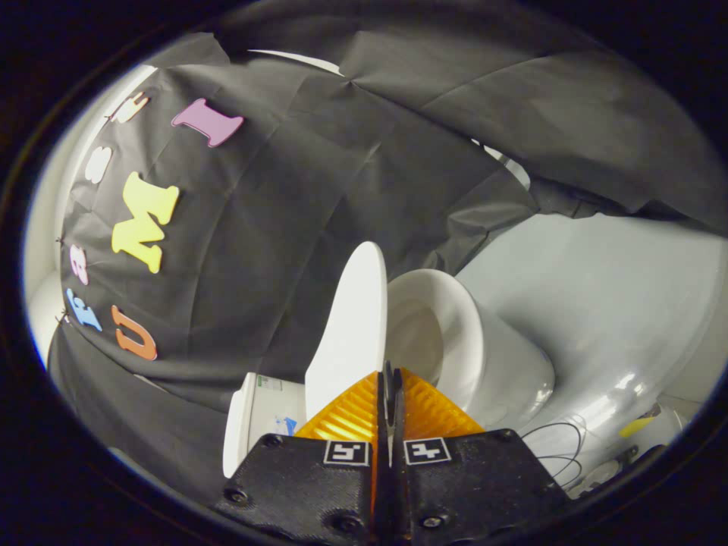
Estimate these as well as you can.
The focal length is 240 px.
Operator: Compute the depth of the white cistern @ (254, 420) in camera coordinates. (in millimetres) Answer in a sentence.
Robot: Measured from the camera, the white cistern @ (254, 420) is 412 mm away.
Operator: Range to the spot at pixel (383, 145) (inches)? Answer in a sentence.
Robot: Looking through the camera, the spot at pixel (383, 145) is about 31.0 in away.
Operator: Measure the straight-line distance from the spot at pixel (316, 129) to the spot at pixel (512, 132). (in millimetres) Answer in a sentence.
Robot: The straight-line distance between the spot at pixel (316, 129) and the spot at pixel (512, 132) is 667 mm.
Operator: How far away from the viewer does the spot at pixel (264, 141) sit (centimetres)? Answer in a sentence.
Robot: The camera is separated from the spot at pixel (264, 141) by 73.2 cm.
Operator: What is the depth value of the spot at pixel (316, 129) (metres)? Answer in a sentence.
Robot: The depth of the spot at pixel (316, 129) is 0.747 m.
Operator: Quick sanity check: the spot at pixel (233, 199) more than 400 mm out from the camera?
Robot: Yes.
